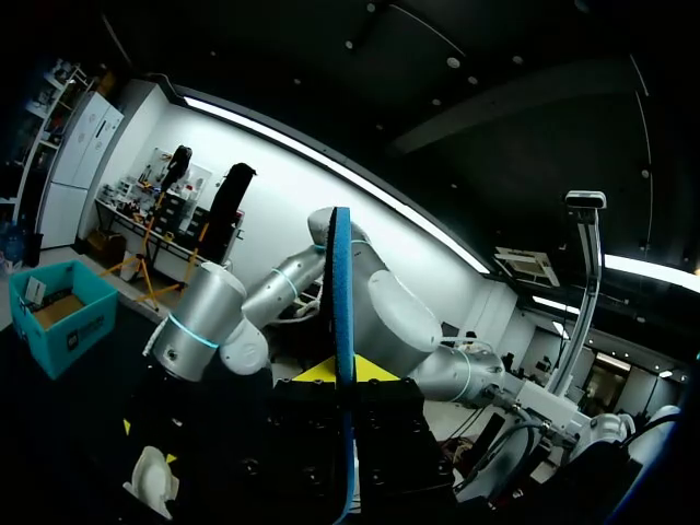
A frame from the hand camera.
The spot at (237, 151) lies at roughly 106.2 inches from the camera.
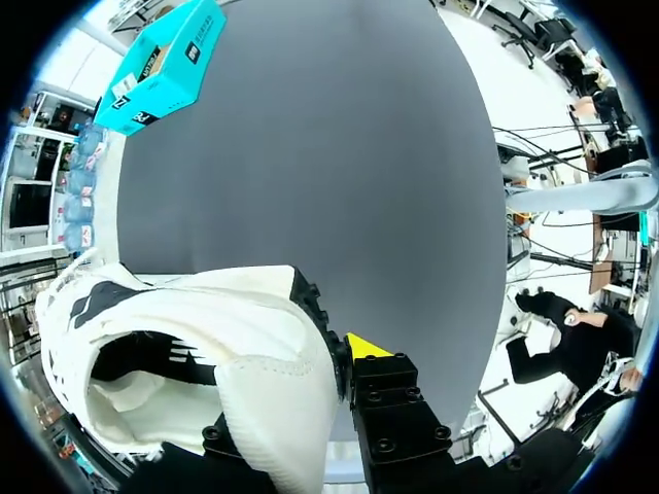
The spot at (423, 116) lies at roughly 13.6 inches from the camera.
